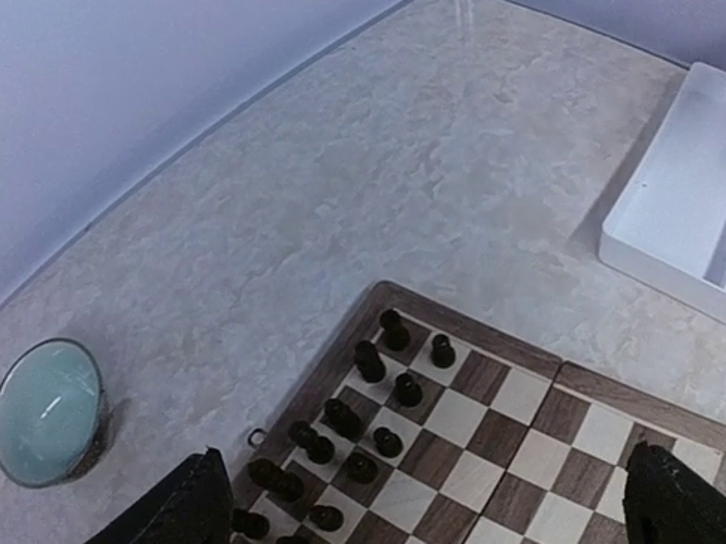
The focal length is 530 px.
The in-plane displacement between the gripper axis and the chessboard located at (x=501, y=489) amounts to 4.7 cm right and 17.4 cm down.
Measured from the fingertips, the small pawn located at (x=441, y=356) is 23.6 cm away.
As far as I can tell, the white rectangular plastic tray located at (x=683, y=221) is 40.5 cm from the camera.
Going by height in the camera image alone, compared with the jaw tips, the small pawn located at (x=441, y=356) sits higher.
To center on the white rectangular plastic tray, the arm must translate right.
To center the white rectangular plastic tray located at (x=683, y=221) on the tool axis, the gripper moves 22.2 cm right and 9.0 cm down.
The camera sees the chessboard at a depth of 27.7 cm.
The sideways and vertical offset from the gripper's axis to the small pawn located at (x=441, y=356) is 1.4 cm right and 13.3 cm down.
